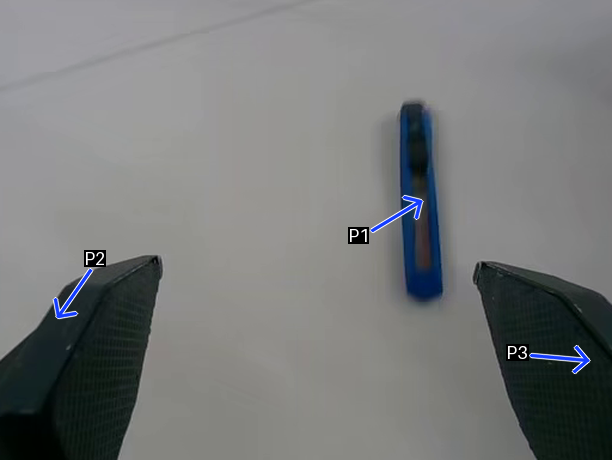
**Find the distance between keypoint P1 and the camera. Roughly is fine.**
It's roughly 21 centimeters from the lens.

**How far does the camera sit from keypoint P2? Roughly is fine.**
I'd estimate 7 centimeters.

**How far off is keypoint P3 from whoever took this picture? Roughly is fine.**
It's roughly 7 centimeters from the lens.

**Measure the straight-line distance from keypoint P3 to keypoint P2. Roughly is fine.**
Somewhere around 8 centimeters.

